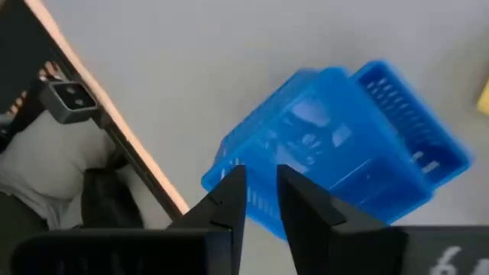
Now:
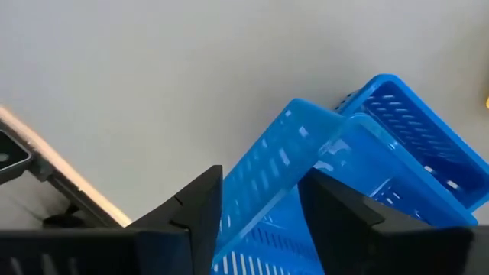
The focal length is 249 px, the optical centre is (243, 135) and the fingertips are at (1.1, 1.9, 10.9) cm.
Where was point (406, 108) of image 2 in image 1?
[394, 89]
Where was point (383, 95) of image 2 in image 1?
[379, 81]
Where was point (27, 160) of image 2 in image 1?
[93, 108]
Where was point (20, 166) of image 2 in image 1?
[87, 113]
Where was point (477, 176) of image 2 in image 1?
[451, 155]
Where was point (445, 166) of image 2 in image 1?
[430, 149]
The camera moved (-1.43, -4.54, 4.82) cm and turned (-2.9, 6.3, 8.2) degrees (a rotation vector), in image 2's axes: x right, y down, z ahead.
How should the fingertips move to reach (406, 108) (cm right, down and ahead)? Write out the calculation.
In image 1: (394, 89)
Lens distortion: small
Corrected for the turn = (394, 89) rotated by (2.9, -6.3, -8.2) degrees = (352, 60)
Parallax in x = 352 − 406 = -54 px
Pixels from centre = 352 − 243 = 109 px
Depth = (focal length × move right − pixels from centre × move ahead) / parallax = (249 × (-1.43) − 109 × 4.82) / (-54) = (-356.07 − 525.38) / (-54) = -881.45 / (-54) = 16.3 cm
Right of the camera = (x − centre x) × depth / focal length = (406 − 243) × 16.3 / 249 = 10.7 cm
Down from the camera = (y − centre y) × depth / focal length = (108 − 135) × 16.3 / 249 = -1.8 cm
Offset = (right, down, depth) − fingertips = (10.7, -1.8, 16.3) − (1.1, 1.9, 10.9) = (9.6, -3.7, 5.4) cm
If I closed now, would that point be between the fingertips? no
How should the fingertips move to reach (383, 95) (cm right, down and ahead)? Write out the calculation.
In image 1: (379, 81)
Lens distortion: small
Corrected for the turn = (379, 81) rotated by (2.9, -6.3, -8.2) degrees = (338, 54)
Parallax in x = 338 − 383 = -45 px
Pixels from centre = 338 − 243 = 95 px
Depth = (focal length × move right − pixels from centre × move ahead) / parallax = (249 × (-1.43) − 95 × 4.82) / (-45) = (-356.07 − 457.9) / (-45) = -813.97 / (-45) = 18.1 cm
Right of the camera = (x − centre x) × depth / focal length = (383 − 243) × 18.1 / 249 = 10.2 cm
Down from the camera = (y − centre y) × depth / focal length = (95 − 135) × 18.1 / 249 = -2.9 cm
Offset = (right, down, depth) − fingertips = (10.2, -2.9, 18.1) − (1.1, 1.9, 10.9) = (9.1, -4.8, 7.2) cm
If I closed now, would that point be between the fingertips? no
